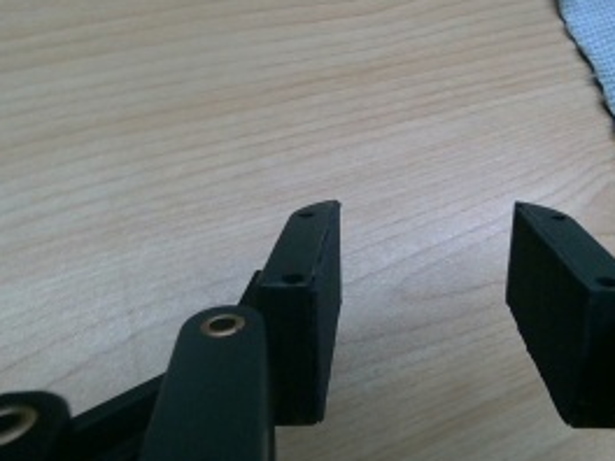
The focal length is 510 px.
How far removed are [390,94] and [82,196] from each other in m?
0.099

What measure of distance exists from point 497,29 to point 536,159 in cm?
6.6

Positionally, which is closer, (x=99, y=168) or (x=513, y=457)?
(x=513, y=457)

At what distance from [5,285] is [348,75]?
0.116m

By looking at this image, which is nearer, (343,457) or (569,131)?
(343,457)

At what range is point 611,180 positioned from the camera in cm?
15.5

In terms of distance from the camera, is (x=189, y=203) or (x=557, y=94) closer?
(x=189, y=203)

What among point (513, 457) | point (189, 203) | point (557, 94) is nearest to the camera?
point (513, 457)

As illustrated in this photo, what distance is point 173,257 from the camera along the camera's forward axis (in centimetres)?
13.7

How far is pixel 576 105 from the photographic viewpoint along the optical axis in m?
0.171

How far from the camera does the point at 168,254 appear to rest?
0.138 m

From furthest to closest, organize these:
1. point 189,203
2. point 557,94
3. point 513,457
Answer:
1. point 557,94
2. point 189,203
3. point 513,457

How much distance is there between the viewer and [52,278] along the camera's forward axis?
0.134 m

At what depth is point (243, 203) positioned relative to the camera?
14.6 cm

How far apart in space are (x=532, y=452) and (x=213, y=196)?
0.106m

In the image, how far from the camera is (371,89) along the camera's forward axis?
0.559 feet

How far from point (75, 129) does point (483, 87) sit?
0.133 m

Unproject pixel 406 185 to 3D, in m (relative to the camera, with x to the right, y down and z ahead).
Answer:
(0.030, -0.014, 0.151)

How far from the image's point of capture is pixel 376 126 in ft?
0.530

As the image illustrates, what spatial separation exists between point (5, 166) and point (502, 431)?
14.8cm

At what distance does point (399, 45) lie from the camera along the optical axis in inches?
7.20

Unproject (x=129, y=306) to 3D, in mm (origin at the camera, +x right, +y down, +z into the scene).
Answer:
(-43, 18, 131)

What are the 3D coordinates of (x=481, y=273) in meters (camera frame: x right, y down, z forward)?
(0.049, 0.012, 0.138)
